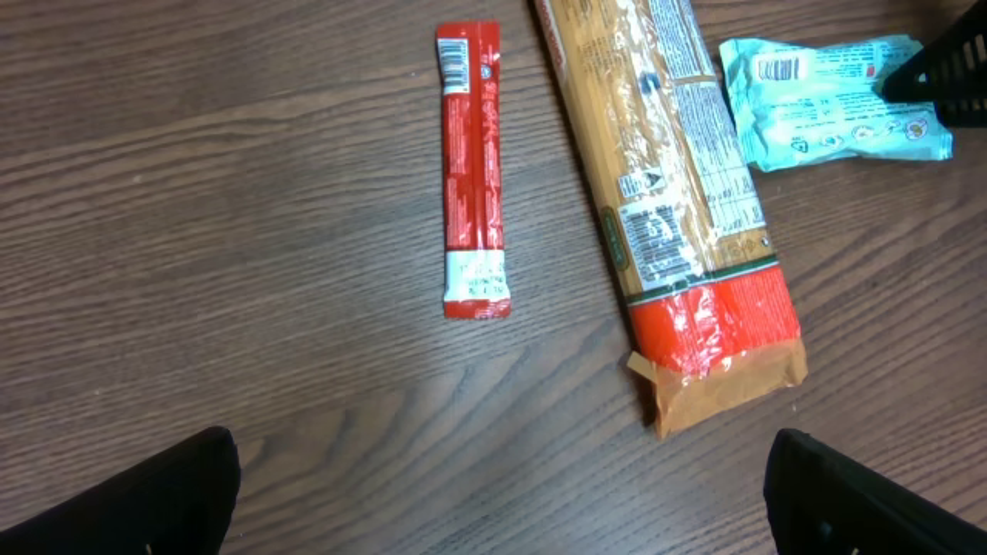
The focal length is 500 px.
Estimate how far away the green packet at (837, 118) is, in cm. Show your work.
Physical size: about 6.2 cm
Endpoints: (832, 47), (840, 158)
Size in pixels = sqrt((840 - 832)^2 + (158 - 47)^2) = 111 px
Depth = focal length * physical size / size in pixels = 500 * 6.2 / 111 = 27.9 cm
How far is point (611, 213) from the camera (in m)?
0.26
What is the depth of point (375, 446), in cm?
24.1
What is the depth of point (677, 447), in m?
0.26
